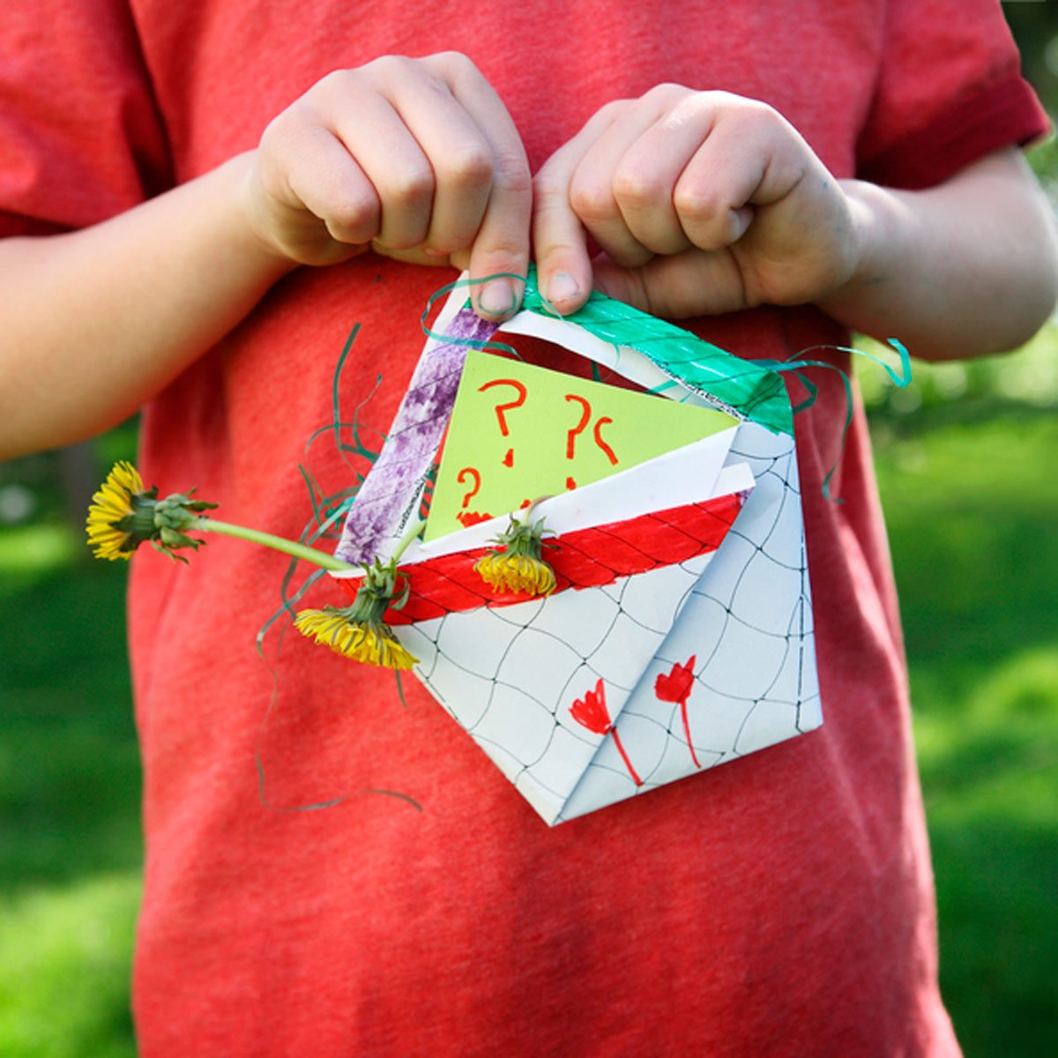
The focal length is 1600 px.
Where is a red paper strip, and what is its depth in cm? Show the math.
Pixel: (570, 557)
Edge pixels: (351, 596), (735, 517)
Size in the image = √((735 − 351)² + (596 − 517)²) = 392 px
Actual size ≈ 11.8 cm
Distance = focal length × actual size ÷ size in the image = 1600 × 11.8 ÷ 392 = 48.2 cm
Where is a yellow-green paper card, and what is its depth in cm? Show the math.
Pixel: (546, 438)
Edge pixels: (443, 459), (730, 417)
Size in the image = √((730 − 443)² + (459 − 417)²) = 290 px
Actual size ≈ 8.7 cm
Distance = focal length × actual size ÷ size in the image = 1600 × 8.7 ÷ 290 = 48.0 cm
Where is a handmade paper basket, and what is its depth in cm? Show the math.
Pixel: (615, 551)
Edge pixels: (464, 289), (692, 771)
Size in the image = √((692 − 464)² + (771 − 289)²) = 533 px
Actual size ≈ 16.5 cm
Distance = focal length × actual size ÷ size in the image = 1600 × 16.5 ÷ 533 = 49.5 cm
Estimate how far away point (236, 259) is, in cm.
53.7
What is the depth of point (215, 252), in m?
0.536
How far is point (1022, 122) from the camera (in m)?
0.624
